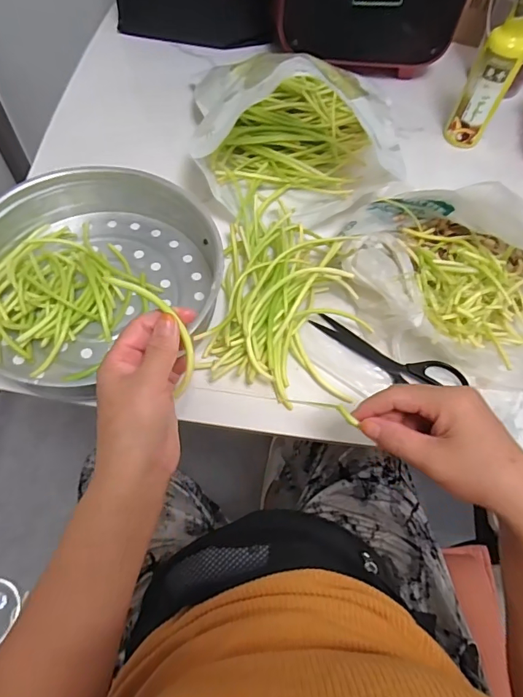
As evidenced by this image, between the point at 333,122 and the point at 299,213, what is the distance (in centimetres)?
12.8

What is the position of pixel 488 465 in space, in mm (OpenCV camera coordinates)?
(144, 74, 287)

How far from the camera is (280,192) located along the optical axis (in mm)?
577

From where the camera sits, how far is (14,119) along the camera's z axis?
1108 mm

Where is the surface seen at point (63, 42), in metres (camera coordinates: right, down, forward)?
(-0.470, -0.728, 1.070)

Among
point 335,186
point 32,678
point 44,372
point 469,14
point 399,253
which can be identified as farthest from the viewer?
point 469,14

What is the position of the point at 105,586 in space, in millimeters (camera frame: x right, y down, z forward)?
(-97, 149, 282)

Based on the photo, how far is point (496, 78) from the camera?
56.4 cm

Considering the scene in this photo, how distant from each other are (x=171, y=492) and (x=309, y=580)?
0.988ft

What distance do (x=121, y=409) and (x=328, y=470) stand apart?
0.428 meters

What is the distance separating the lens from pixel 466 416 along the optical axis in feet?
0.962

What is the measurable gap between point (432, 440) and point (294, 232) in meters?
0.313

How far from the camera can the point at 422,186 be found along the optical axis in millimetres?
675

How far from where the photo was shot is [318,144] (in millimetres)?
580

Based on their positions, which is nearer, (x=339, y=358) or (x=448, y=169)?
(x=339, y=358)

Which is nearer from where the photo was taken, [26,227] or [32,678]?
[32,678]

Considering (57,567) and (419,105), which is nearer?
(57,567)

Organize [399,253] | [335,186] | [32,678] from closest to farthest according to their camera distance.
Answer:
[32,678] < [399,253] < [335,186]

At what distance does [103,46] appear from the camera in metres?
0.713

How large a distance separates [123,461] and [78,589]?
81mm

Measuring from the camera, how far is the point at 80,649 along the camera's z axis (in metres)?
0.273

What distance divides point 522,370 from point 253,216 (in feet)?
1.112

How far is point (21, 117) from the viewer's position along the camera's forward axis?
111.6cm
